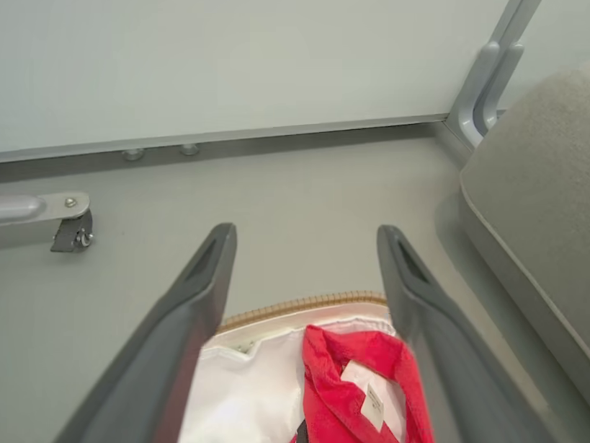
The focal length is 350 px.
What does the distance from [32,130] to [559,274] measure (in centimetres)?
74.3

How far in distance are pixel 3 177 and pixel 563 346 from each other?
0.895 metres

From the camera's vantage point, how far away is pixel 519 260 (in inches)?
18.39

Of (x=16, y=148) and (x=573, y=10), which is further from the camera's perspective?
(x=573, y=10)

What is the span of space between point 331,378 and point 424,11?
1.868ft

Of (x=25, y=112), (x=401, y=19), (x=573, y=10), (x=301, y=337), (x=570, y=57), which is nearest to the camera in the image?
(x=301, y=337)

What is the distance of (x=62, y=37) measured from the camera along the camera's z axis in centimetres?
43.1

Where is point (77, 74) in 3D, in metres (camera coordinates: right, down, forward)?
(-0.299, -0.202, 0.472)

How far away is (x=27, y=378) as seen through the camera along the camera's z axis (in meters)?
0.414

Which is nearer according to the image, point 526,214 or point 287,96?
point 526,214

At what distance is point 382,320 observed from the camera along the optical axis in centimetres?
37.9

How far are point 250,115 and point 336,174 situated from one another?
0.683 feet

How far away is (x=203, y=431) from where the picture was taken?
34.7 centimetres

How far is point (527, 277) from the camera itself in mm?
457

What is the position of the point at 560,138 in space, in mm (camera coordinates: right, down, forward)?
(307, -96, 395)

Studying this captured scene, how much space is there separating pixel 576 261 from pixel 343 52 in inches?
17.48

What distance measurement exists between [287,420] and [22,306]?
382 millimetres

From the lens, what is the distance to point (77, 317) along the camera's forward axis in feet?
1.531

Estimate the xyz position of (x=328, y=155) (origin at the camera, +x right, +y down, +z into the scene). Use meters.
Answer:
(0.073, -0.140, 0.738)

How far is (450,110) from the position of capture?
759 millimetres

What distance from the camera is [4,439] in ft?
1.225

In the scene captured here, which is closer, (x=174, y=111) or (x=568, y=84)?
(x=568, y=84)

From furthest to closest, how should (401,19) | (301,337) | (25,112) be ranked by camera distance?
1. (401,19)
2. (25,112)
3. (301,337)
